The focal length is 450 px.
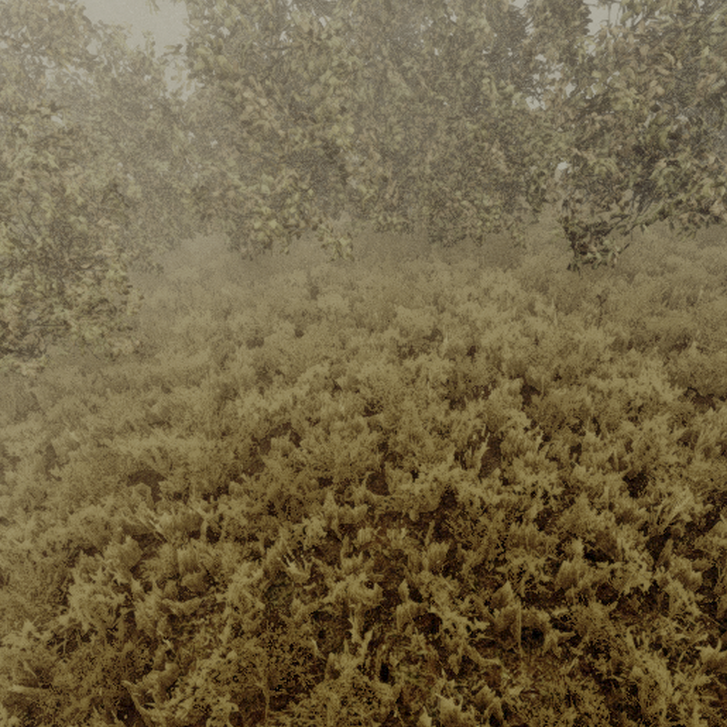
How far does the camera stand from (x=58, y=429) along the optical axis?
6.09 m

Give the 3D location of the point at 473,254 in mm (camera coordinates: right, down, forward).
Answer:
(2290, -2235, 9533)

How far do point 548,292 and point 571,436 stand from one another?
12.5 feet

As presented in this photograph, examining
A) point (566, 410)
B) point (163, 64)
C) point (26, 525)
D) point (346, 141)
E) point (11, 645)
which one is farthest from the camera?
point (163, 64)

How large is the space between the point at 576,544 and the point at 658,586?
0.75 m

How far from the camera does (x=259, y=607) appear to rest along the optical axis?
379 cm

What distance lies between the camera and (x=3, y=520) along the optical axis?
16.7ft

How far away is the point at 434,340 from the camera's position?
7.53 metres

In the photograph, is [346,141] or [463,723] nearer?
[463,723]

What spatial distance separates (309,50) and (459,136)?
3.03m

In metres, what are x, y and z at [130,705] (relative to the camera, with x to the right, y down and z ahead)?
(-1.85, 2.71, 3.43)

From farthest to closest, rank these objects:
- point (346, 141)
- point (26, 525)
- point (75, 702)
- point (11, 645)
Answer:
point (346, 141)
point (26, 525)
point (11, 645)
point (75, 702)

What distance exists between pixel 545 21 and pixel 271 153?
172 inches

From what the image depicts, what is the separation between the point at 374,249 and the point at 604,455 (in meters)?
6.61

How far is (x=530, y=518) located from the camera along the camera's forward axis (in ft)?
14.3

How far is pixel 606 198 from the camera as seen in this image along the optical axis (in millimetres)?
8399

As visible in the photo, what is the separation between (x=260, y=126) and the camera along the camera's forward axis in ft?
22.9

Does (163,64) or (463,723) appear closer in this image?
(463,723)

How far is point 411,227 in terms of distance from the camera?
10.2m

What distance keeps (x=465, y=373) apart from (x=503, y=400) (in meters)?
0.83

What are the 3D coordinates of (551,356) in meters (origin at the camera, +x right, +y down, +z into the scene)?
(2.58, -0.08, 6.23)

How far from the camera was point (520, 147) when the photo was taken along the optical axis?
8136 mm

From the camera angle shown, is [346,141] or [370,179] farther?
[370,179]
